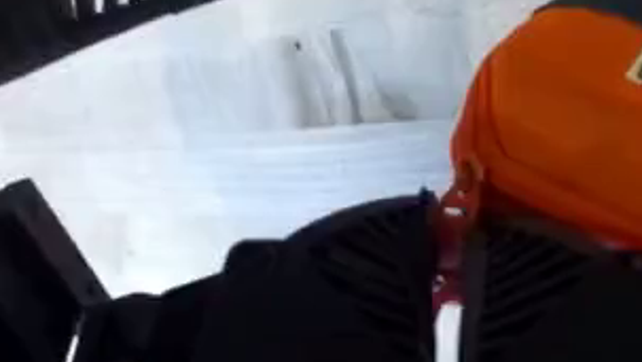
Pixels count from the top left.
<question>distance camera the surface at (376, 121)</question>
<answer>358 millimetres.</answer>
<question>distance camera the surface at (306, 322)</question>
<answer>130 millimetres.</answer>
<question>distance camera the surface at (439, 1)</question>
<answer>314 millimetres.</answer>
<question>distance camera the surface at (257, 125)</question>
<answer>413 millimetres.</answer>
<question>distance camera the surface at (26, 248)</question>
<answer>266 millimetres.</answer>
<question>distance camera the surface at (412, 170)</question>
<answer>353 millimetres.</answer>
